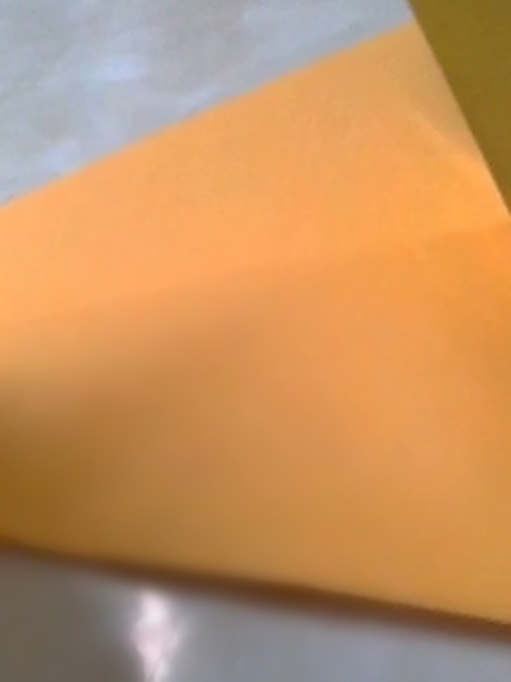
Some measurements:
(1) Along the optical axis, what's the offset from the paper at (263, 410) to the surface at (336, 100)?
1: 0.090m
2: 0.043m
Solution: 2: 0.043m
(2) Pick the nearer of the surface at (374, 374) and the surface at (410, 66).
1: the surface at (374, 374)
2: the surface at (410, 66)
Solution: 1: the surface at (374, 374)
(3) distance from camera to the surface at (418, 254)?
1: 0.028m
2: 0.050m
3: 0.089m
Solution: 3: 0.089m
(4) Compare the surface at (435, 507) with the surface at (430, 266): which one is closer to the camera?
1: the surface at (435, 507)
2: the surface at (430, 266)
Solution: 1: the surface at (435, 507)
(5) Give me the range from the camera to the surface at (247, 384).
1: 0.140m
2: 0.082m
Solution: 2: 0.082m
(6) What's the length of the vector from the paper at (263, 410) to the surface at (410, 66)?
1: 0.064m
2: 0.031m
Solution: 1: 0.064m
